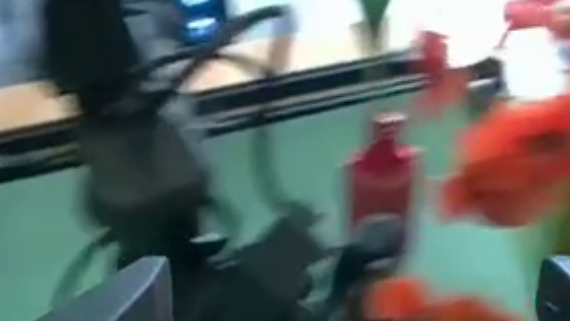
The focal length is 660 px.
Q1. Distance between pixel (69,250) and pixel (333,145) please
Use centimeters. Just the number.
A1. 26.3

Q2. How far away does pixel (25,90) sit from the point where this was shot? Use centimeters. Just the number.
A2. 76.0

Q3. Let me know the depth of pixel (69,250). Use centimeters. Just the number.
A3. 56.3

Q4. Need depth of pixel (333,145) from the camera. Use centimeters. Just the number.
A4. 65.2

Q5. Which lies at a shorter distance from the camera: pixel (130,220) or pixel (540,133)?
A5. pixel (540,133)

